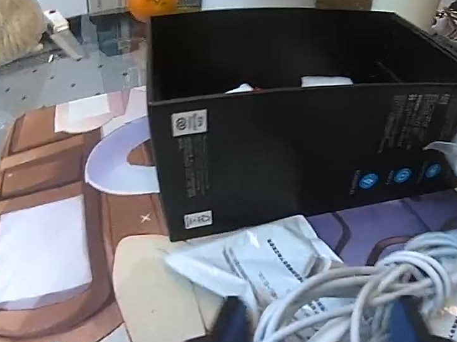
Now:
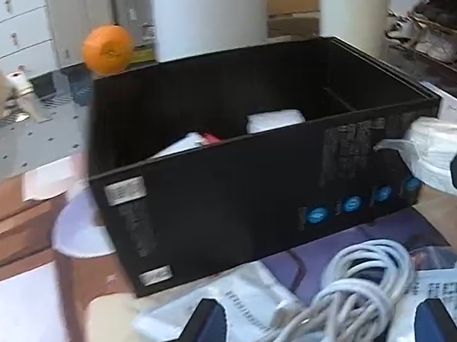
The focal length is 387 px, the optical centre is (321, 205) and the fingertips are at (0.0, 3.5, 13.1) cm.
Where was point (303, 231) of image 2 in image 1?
[351, 195]
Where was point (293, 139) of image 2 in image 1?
[362, 98]
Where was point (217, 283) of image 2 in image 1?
[258, 230]
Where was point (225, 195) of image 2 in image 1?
[286, 144]
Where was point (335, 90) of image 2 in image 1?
[389, 65]
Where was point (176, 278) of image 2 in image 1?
[217, 225]
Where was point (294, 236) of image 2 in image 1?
[343, 198]
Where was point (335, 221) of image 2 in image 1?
[383, 190]
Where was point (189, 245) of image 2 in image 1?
[238, 192]
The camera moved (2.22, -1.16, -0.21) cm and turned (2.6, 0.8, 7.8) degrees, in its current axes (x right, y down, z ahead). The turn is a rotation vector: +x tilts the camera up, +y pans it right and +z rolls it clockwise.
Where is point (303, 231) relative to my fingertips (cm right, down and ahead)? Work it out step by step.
Match in image 1: (351, 195)
Lens distortion: small
Corrected for the turn = (351, 195) rotated by (-2.6, -0.8, -7.8) degrees = (345, 209)
Shift in x = 345 − 303 = 42 px
Pixels from centre = 345 − 321 = 24 px
Depth = (focal length × move right − pixels from centre × move ahead) ÷ shift = (387 × 2.22 − 24 × (-0.21)) ÷ 42 = (859.14 − (-5.04)) ÷ 42 = 864.18 ÷ 42 = 20.6 cm
Right of the camera = (x − centre x) × depth ÷ focal length = (303 − 321) × 20.6 ÷ 387 = -1.0 cm
Down from the camera = (y − centre y) × depth ÷ focal length = (231 − 205) × 20.6 ÷ 387 = 1.4 cm
Offset = (right, down, depth) − fingertips = (-1.0, 1.4, 20.6) − (0.0, 3.5, 13.1) = (-1.0, -2.1, 7.5) cm
Would the fingertips close on that exact spot? no
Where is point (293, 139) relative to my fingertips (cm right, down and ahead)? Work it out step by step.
Match in image 1: (362, 98)
Lens distortion: small
Corrected for the turn = (362, 98) rotated by (-2.6, -0.8, -7.8) degrees = (343, 113)
Shift in x = 343 − 293 = 50 px
Pixels from centre = 343 − 321 = 22 px
Depth = (focal length × move right − pixels from centre × move ahead) ÷ shift = (387 × 2.22 − 22 × (-0.21)) ÷ 50 = (859.14 − (-4.62)) ÷ 50 = 863.76 ÷ 50 = 17.3 cm
Right of the camera = (x − centre x) × depth ÷ focal length = (293 − 321) × 17.3 ÷ 387 = -1.3 cm
Down from the camera = (y − centre y) × depth ÷ focal length = (139 − 205) × 17.3 ÷ 387 = -3.0 cm
Offset = (right, down, depth) − fingertips = (-1.3, -3.0, 17.3) − (0.0, 3.5, 13.1) = (-1.3, -6.5, 4.2) cm
Would the fingertips close on that exact spot? no
